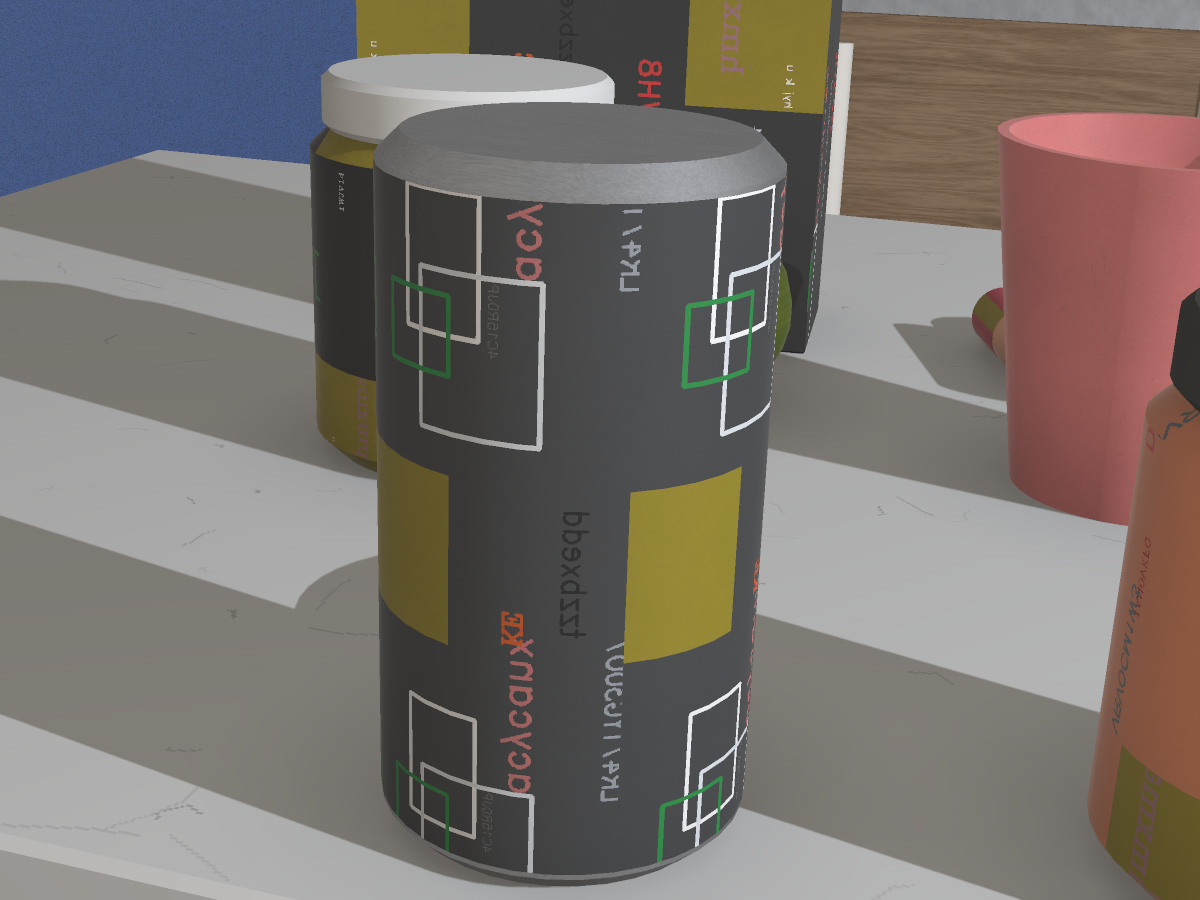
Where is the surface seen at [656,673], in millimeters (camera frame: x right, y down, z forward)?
(9, 36, 271)

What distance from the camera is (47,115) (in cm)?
354.2

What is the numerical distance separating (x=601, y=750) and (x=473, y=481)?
4.9cm

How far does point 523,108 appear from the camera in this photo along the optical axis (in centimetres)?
29.0

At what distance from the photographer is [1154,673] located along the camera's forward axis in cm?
27.3

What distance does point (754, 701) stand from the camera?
0.349 metres

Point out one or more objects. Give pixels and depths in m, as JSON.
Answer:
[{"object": "can", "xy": [571, 478], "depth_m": 0.256}]

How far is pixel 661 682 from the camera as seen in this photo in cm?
27.2

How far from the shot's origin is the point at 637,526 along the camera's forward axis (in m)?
0.261

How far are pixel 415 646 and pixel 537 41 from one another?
0.333m

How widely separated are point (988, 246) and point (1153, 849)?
0.503 metres

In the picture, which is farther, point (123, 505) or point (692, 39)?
point (692, 39)

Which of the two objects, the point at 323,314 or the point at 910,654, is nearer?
the point at 910,654

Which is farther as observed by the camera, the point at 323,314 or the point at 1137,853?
the point at 323,314

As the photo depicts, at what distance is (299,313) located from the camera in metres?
0.612

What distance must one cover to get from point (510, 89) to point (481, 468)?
193 mm

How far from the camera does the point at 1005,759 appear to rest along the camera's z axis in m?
0.330

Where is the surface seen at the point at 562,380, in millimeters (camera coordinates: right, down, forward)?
(-6, -10, 251)
